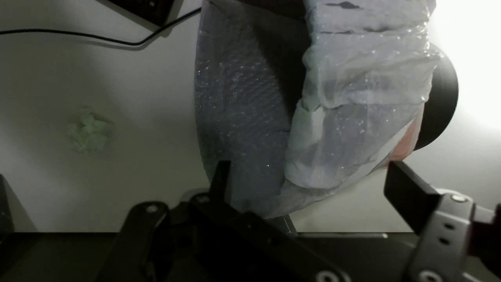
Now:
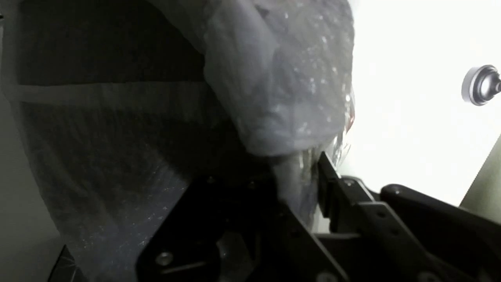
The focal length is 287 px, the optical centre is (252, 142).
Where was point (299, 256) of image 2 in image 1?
on the gripper
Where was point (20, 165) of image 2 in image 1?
[177, 150]
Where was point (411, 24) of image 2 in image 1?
out of view
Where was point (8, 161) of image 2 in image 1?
[168, 149]
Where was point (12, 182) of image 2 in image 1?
[174, 163]
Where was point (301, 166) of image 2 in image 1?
moved
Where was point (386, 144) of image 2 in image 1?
[486, 62]
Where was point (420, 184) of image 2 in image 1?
out of view
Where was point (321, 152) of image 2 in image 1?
on the gripper
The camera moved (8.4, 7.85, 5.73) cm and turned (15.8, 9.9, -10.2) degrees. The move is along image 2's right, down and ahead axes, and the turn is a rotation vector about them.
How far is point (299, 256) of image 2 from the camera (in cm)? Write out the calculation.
Match in image 1: it moves with the camera, so can't triangulate
Estimated depth ~ 7.7 cm
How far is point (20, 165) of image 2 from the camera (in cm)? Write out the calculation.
Match in image 1: (177, 150)
Lens distortion: small
Without the rotation = (177, 150) rotated by (-15.8, -9.9, 10.2) degrees = (109, 215)
Shift in x = 109 - 20 = 89 px
Pixels from centre = 109 - 252 = -143 px
Depth = (focal length * move right - pixels from centre * move ahead) / shift = (287 * 8.4 - (-143) * 5.73) / 89 = (2410.8 - (-819.39)) / 89 = 3230.19 / 89 = 36.3 cm
